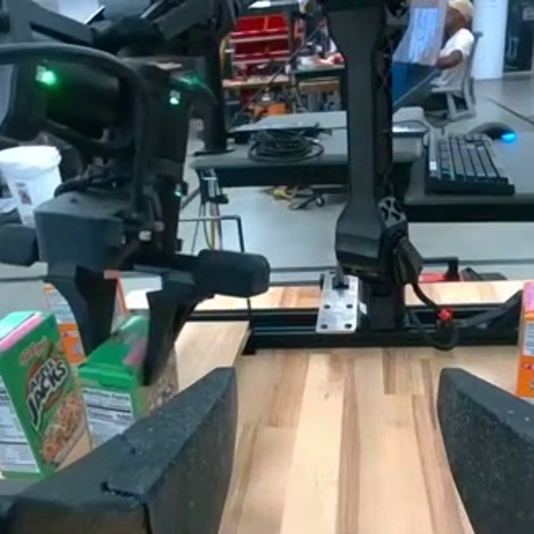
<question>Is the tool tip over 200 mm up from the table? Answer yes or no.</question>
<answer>Yes.</answer>
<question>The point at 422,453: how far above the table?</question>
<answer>0 mm.</answer>
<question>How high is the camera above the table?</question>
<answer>360 mm.</answer>
